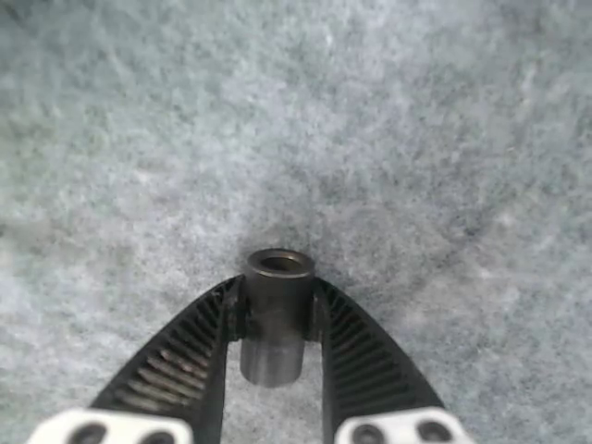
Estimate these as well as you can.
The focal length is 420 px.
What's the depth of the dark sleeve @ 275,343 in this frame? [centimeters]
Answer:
11.1 centimeters
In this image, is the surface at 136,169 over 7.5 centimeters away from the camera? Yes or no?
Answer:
yes
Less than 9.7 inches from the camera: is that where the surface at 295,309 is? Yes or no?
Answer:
yes
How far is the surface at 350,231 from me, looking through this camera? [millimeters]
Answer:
116 millimeters
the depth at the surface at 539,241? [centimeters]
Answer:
11.7 centimeters
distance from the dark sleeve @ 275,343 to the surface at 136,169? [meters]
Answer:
0.059 meters
